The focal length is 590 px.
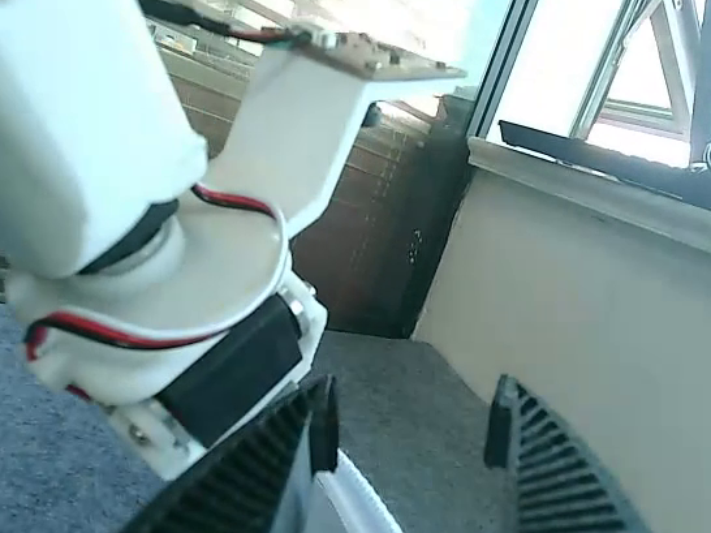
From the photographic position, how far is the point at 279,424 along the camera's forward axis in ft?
0.356

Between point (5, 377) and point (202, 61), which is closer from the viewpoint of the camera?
point (5, 377)

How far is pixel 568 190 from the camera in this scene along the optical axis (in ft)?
1.826

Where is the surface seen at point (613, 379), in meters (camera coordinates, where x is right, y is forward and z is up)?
(0.239, 0.531, -0.105)

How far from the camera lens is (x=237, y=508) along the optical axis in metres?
0.089

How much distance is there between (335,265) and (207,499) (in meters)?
0.654

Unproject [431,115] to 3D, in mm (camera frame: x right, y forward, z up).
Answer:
(94, 724, 186)

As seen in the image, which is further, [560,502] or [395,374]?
[395,374]

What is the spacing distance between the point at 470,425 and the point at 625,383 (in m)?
0.155

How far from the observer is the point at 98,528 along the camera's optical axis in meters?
0.330

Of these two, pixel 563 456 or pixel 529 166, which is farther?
pixel 529 166

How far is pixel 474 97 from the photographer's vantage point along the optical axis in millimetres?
741

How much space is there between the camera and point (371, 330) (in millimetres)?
807

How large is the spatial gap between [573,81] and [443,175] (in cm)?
22.1

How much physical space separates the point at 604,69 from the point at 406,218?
1.063ft

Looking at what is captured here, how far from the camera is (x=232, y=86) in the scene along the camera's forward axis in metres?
0.615

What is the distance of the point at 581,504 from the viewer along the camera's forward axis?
86 millimetres

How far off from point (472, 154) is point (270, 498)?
25.21 inches

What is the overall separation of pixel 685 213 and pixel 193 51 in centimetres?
46.9

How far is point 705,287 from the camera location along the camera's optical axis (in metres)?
0.468

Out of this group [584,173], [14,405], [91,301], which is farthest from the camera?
[584,173]

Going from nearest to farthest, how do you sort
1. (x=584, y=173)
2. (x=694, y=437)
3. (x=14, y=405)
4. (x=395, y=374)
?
(x=14, y=405) → (x=694, y=437) → (x=584, y=173) → (x=395, y=374)

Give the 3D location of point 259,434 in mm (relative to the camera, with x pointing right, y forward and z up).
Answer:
(-17, 105, -30)
